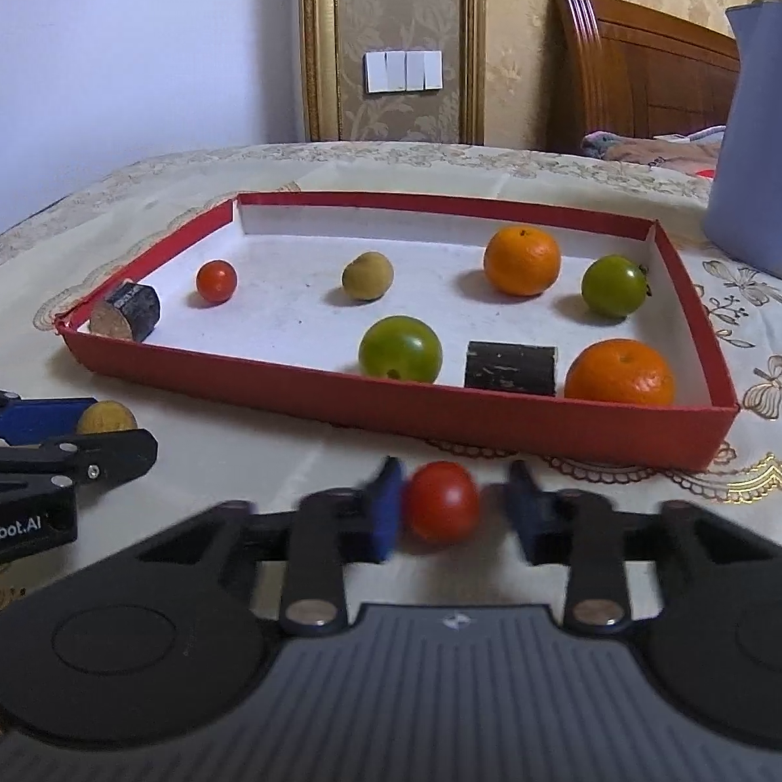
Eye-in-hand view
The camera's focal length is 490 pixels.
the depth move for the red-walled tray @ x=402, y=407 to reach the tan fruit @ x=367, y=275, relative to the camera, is farther
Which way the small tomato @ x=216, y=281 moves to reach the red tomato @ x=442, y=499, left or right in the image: right.
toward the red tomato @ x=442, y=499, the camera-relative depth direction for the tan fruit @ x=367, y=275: closer
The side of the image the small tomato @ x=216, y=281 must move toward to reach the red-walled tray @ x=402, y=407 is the right.
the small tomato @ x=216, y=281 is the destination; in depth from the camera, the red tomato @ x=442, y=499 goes farther
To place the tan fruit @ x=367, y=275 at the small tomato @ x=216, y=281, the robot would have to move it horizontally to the left in the image.
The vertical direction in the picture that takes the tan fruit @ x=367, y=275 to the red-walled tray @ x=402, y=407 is down.
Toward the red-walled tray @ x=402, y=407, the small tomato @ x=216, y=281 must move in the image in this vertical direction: down.
